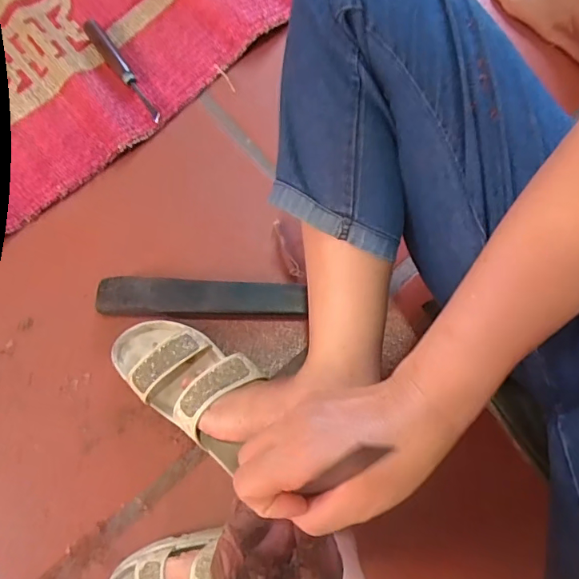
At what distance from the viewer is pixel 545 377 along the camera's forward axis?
1.174ft

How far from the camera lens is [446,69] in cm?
34.2

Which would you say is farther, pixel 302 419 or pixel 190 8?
pixel 190 8

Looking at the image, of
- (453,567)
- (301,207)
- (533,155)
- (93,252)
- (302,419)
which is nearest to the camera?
(302,419)

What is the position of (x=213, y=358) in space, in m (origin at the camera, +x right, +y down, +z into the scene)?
(-0.081, 0.074, 0.516)

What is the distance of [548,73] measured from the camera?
62.8 cm

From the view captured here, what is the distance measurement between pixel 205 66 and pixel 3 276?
35.9 centimetres

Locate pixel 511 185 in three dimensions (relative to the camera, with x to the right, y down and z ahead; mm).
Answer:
(158, -74, 345)

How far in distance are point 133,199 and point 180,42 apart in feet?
0.74

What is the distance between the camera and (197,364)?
51.1 cm

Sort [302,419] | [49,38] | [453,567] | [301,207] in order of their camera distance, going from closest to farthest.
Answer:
[302,419] → [301,207] → [453,567] → [49,38]

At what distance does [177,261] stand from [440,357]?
1.247ft

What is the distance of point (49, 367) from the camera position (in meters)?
0.54

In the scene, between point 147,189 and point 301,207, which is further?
point 147,189

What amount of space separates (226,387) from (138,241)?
0.22 metres

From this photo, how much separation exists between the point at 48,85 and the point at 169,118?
16.7 cm

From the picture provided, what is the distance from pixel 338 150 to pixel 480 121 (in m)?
0.10

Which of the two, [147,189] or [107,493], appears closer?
[107,493]

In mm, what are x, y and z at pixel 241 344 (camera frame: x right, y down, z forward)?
(-53, 61, 540)

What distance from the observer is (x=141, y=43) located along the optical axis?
0.63 meters

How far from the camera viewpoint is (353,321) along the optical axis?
401 mm

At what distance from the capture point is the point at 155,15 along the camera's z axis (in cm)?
64.8

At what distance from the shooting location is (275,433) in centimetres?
27.8
